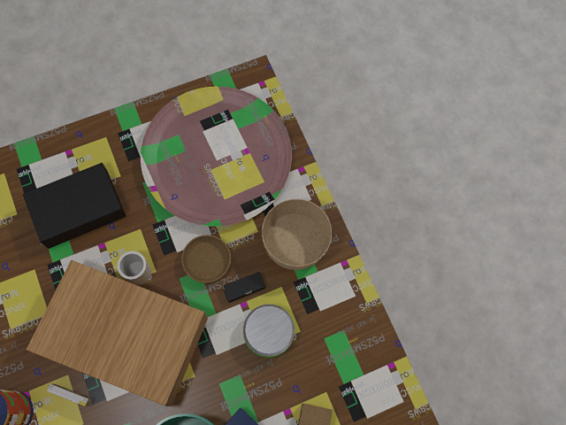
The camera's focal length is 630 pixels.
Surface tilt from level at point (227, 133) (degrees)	0
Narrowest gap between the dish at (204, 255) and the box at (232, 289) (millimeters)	13
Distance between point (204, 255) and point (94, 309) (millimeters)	208
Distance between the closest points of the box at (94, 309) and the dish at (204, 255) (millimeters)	50
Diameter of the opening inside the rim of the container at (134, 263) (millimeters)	39
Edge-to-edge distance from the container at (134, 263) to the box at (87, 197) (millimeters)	79
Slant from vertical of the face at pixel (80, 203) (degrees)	90
